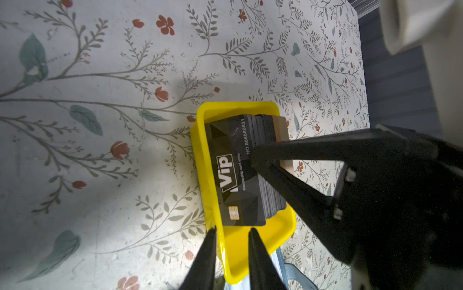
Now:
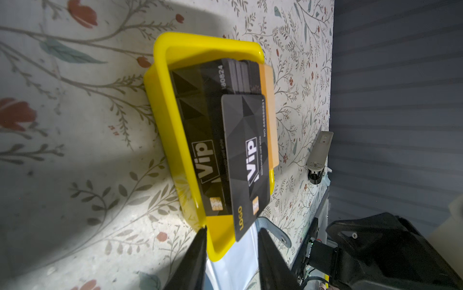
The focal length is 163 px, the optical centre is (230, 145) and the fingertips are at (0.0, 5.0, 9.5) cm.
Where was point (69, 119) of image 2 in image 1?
[144, 153]
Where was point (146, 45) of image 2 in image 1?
[194, 108]
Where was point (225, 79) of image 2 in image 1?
[246, 127]
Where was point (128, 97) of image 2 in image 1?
[179, 141]
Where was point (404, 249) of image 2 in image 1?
out of view
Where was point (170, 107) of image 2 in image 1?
[203, 148]
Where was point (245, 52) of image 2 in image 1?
[261, 108]
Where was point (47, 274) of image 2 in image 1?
[112, 259]
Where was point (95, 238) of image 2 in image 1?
[143, 241]
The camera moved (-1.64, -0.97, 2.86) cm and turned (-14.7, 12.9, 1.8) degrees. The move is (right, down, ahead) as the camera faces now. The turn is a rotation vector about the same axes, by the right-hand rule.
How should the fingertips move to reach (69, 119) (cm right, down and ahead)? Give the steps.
Match in image 1: (144, 153)
Lens distortion: small
Corrected for the turn = (144, 153) rotated by (14.7, -12.9, -1.8) degrees = (87, 112)
Disparity in x = 87 - 69 = 18 px
Pixels from centre = 87 - 230 = -143 px
Depth = (focal length × move right - pixels from centre × move ahead) / disparity = (163 × (-1.64) - (-143) × 2.86) / 18 = (-267.32 - (-408.98)) / 18 = 141.66 / 18 = 7.9 cm
Right of the camera = (x - centre x) × depth / focal length = (69 - 230) × 7.9 / 163 = -7.8 cm
Down from the camera = (y - centre y) × depth / focal length = (119 - 145) × 7.9 / 163 = -1.3 cm
Offset = (right, down, depth) - fingertips = (-7.8, -1.3, 7.9) - (0.0, 5.0, 9.5) = (-7.8, -6.3, -1.6) cm
Between the fingers? no
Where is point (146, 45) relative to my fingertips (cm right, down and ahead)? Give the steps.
Match in image 1: (194, 108)
Lens distortion: small, but non-square pixels can throw off triangulation
Depth by eye ≈ 10.3 cm
Right of the camera ≈ -5.3 cm
Down from the camera ≈ -5.9 cm
Offset = (right, down, depth) - fingertips = (-5.3, -5.9, 10.3) - (0.0, 5.0, 9.5) = (-5.3, -10.9, 0.8) cm
Between the fingers? no
